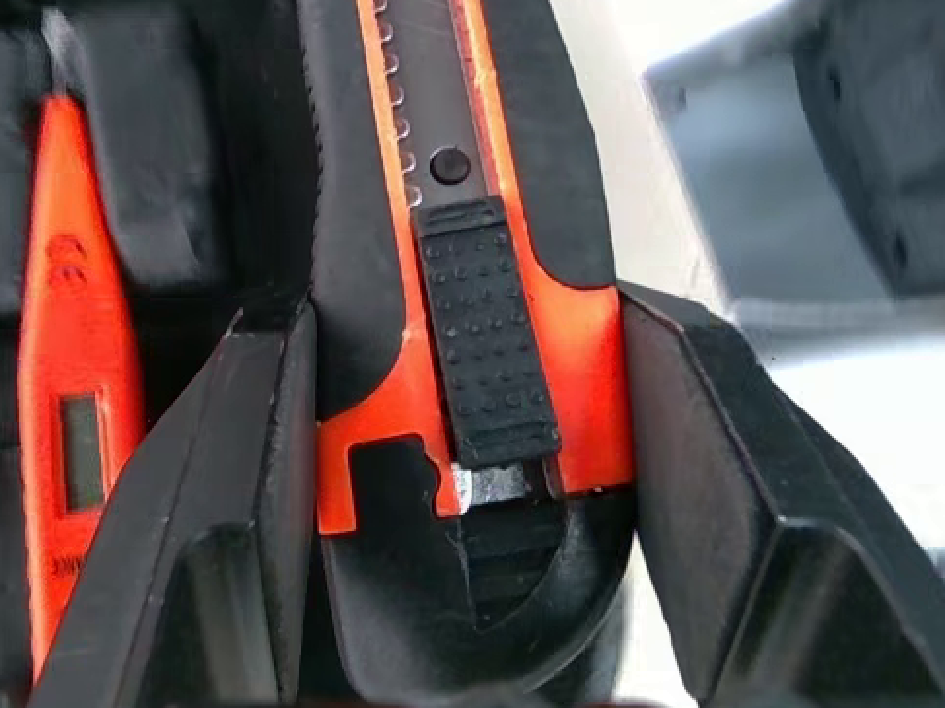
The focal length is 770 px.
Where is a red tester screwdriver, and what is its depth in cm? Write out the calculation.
Position in the image: (80, 397)
Edges: (20, 344), (135, 344)
Apparent span = 135 − 20 = 115 px
Physical span ≈ 1.6 cm
Depth = focal length × physical span / apparent span = 770 × 1.6 / 115 = 10.7 cm
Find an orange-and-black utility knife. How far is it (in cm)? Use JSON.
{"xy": [473, 440], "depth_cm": 9.0}
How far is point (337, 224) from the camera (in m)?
0.104
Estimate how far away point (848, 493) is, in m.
0.063
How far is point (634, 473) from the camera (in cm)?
9.1
